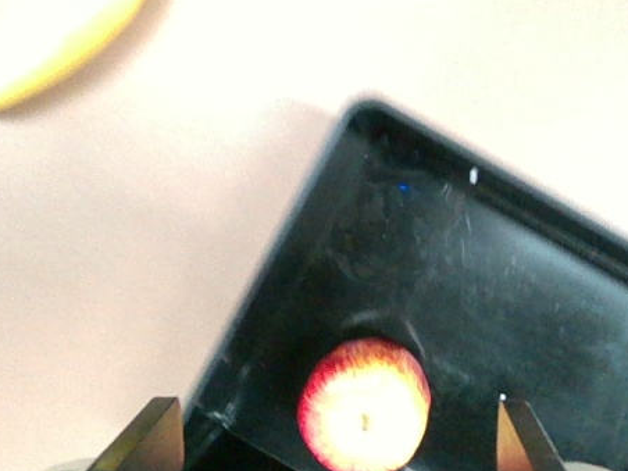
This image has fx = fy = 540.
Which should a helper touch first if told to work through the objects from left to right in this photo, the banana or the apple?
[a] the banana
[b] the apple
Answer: [a]
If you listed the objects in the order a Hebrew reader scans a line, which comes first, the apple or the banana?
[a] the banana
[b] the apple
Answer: [b]
